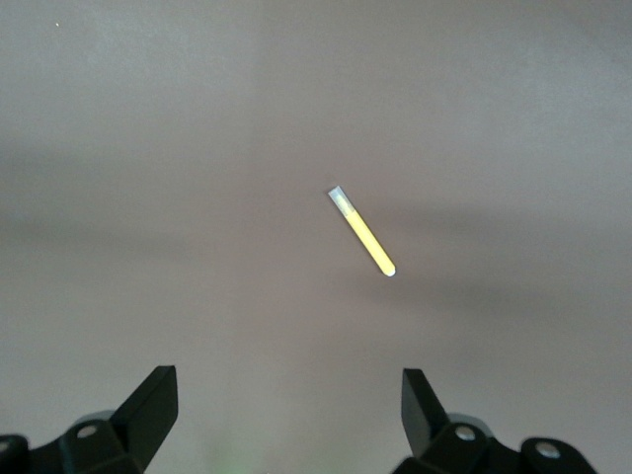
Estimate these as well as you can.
TCP lateral offset to the yellow pen at (363, 232)	Right: 70 mm
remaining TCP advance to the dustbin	Not in this picture
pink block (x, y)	Not visible
